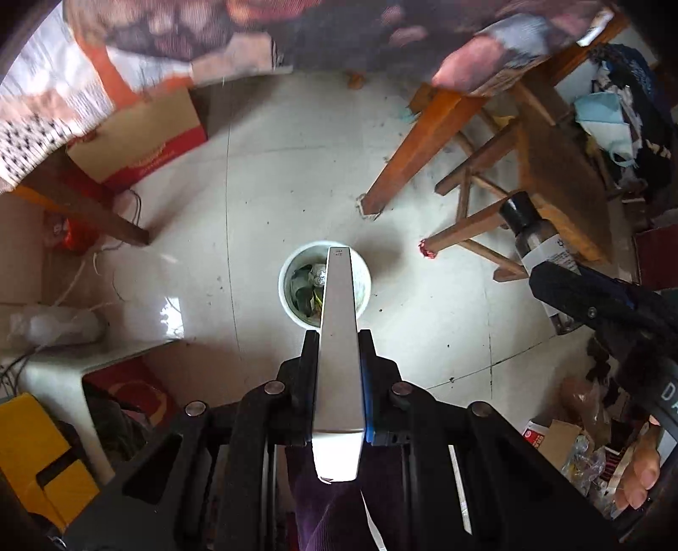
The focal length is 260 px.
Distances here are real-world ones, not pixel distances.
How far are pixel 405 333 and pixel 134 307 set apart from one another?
78.8cm

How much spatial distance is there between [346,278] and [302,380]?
0.248 ft

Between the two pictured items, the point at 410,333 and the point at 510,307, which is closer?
the point at 410,333

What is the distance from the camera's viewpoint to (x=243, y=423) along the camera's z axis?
0.195 feet

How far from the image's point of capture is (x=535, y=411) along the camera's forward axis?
0.773m

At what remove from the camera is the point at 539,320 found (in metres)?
0.814

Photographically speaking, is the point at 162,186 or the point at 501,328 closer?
the point at 162,186

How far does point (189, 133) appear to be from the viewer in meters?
0.578

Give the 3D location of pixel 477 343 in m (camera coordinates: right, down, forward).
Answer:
(0.452, 0.231, 0.746)

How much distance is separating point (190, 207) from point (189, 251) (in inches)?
5.12

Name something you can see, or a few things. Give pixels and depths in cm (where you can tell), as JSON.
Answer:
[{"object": "white round trash bin", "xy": [284, 293], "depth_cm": 50.8}, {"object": "red-and-tan bag", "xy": [140, 136], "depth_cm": 45.4}, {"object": "bottle", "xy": [536, 242]}, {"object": "flat white box", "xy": [338, 352], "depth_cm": 9.7}, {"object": "white power strip", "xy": [55, 326]}]

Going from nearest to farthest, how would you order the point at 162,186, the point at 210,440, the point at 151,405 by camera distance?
1. the point at 210,440
2. the point at 151,405
3. the point at 162,186

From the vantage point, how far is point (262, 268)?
659 millimetres

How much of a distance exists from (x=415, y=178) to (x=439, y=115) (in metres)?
0.500

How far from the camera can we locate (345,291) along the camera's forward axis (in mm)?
138

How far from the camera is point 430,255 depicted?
73.5 cm

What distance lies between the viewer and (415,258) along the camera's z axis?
73.8cm

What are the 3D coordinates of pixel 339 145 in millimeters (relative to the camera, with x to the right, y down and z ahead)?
(0, -395, 741)
